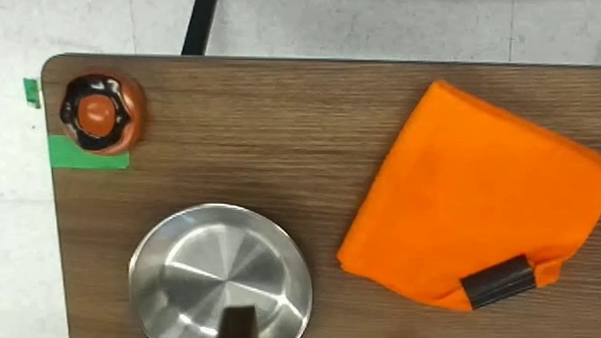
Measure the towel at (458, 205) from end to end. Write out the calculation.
True size ≈ 15.8 cm
Endpoints: (380, 166), (568, 260)
Size in the image = √((568 − 380)² + (260 − 166)²) = 210 px
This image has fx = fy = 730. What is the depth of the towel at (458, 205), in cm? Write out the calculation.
Depth = focal length × true size ÷ size in the image = 730 × 15.8 ÷ 210 = 54.9 cm
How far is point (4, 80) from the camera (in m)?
1.233
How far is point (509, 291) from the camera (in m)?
0.552
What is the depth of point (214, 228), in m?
0.557
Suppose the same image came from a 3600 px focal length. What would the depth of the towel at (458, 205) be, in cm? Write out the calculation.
Depth = focal length × true size ÷ size in the image = 3600 × 15.8 ÷ 210 = 270.9 cm
